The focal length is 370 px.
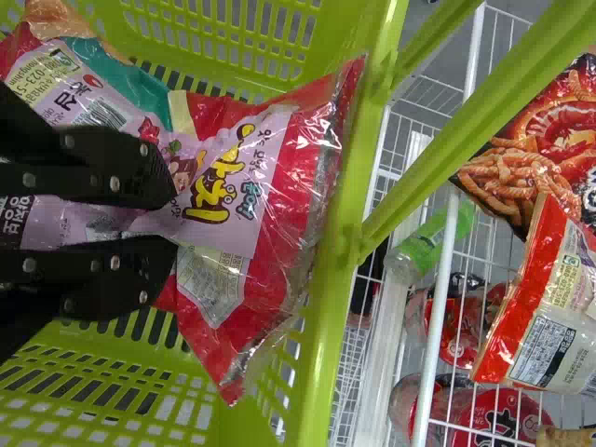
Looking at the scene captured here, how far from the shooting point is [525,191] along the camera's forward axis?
1.163 feet

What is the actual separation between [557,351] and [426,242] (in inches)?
12.42

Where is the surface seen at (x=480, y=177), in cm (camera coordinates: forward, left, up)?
(36.5, -17.8, 4.4)

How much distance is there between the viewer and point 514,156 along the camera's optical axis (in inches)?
14.06

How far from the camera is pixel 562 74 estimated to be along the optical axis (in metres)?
0.36

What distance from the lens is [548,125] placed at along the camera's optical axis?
13.97 inches

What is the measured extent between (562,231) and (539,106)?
0.13 m

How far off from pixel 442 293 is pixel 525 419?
0.552 feet

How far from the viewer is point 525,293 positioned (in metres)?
0.32

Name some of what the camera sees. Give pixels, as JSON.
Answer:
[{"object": "Jagalchi snack", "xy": [238, 186]}, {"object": "green basket", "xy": [347, 289]}]

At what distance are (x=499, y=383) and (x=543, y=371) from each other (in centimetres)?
3.7

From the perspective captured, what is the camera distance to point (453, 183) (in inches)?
15.24

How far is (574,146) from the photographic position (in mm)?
350

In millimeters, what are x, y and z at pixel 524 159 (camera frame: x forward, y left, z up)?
(355, -217, 60)

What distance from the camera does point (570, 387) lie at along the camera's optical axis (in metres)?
0.31
